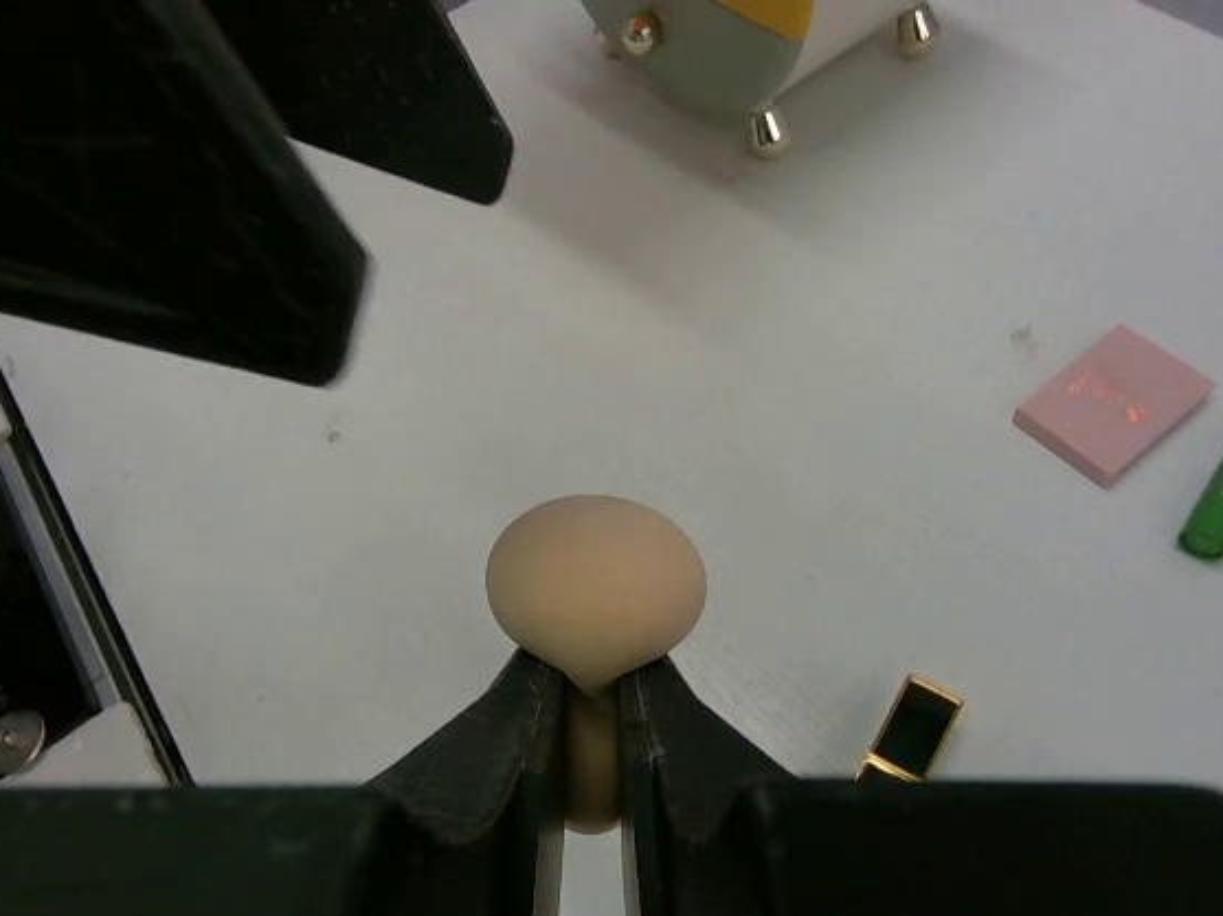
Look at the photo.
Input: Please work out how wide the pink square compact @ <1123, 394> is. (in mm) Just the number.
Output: 52
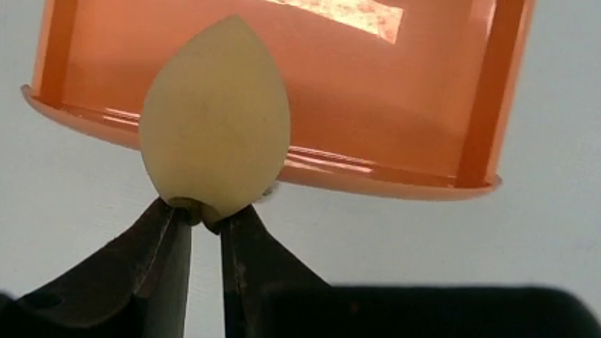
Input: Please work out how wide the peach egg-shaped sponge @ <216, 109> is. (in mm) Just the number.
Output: 39
